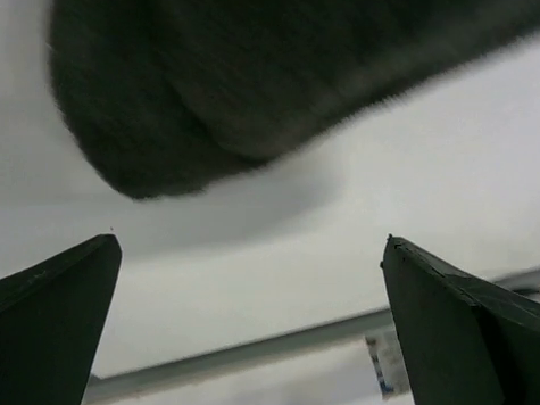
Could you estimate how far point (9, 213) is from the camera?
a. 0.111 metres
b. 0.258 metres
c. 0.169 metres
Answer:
c.
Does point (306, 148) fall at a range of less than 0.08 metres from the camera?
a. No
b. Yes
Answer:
a.
